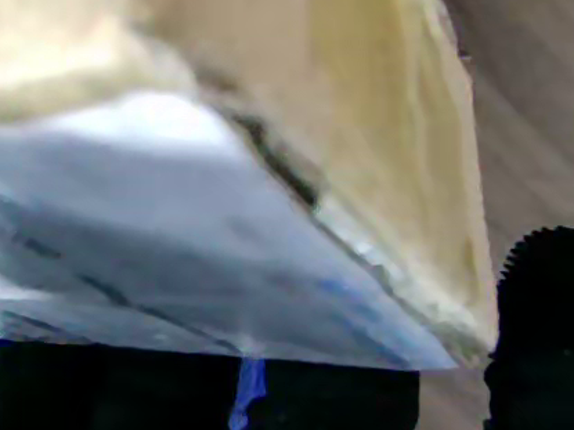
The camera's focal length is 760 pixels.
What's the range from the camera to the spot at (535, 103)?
0.31 m.

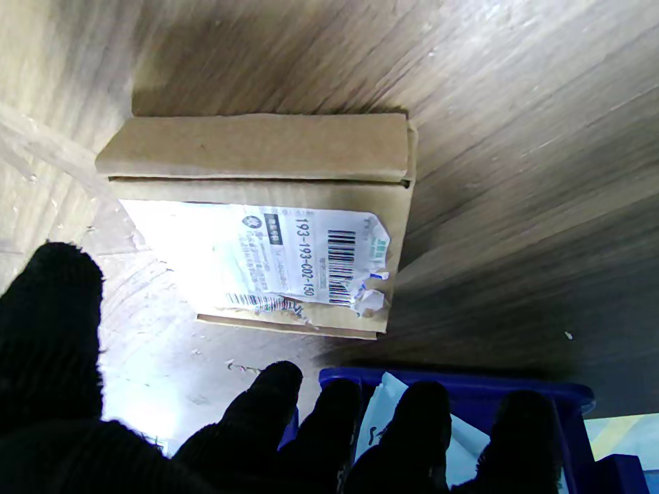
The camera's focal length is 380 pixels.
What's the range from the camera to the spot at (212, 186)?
0.12 m.

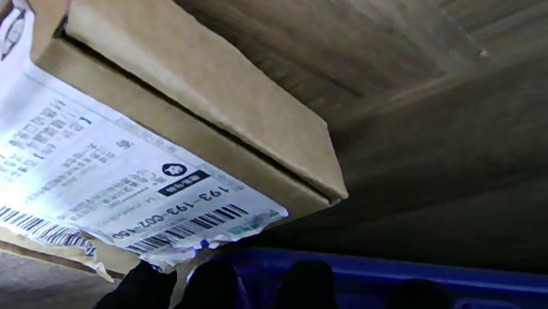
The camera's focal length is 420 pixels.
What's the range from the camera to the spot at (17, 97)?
0.07 m.

